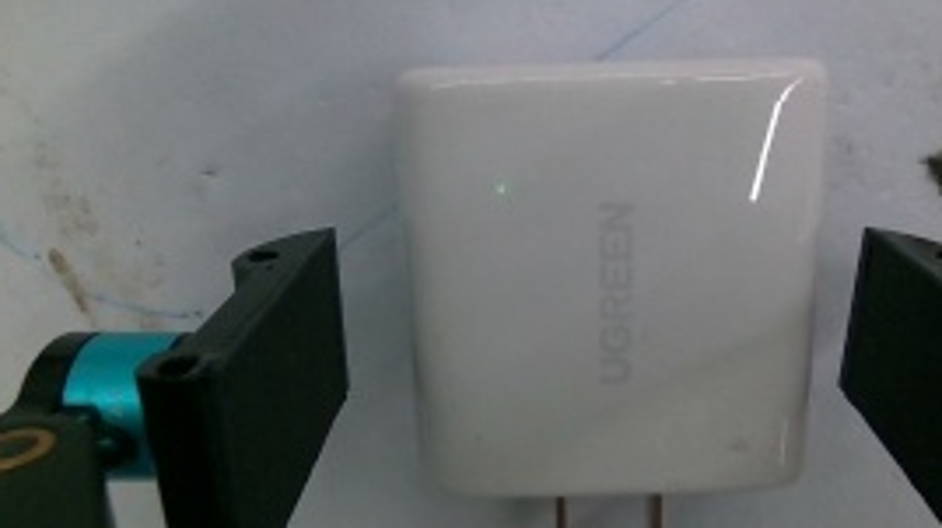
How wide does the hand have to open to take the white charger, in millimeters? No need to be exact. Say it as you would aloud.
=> Forty-two millimetres.
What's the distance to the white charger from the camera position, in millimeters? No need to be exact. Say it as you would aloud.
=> Seventy-seven millimetres.
